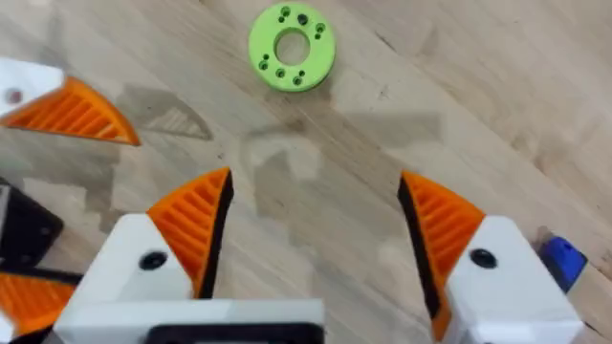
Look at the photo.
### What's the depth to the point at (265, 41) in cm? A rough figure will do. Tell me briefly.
From the viewpoint of this photo, the point at (265, 41) is 36 cm away.

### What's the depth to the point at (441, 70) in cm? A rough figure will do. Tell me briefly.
From the viewpoint of this photo, the point at (441, 70) is 38 cm away.

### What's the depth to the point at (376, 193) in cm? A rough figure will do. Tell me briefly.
From the viewpoint of this photo, the point at (376, 193) is 40 cm away.

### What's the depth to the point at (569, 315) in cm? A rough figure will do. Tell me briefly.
From the viewpoint of this photo, the point at (569, 315) is 10 cm away.

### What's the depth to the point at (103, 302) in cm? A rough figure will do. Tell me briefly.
From the viewpoint of this photo, the point at (103, 302) is 10 cm away.

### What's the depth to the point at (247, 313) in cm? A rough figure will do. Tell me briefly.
From the viewpoint of this photo, the point at (247, 313) is 9 cm away.

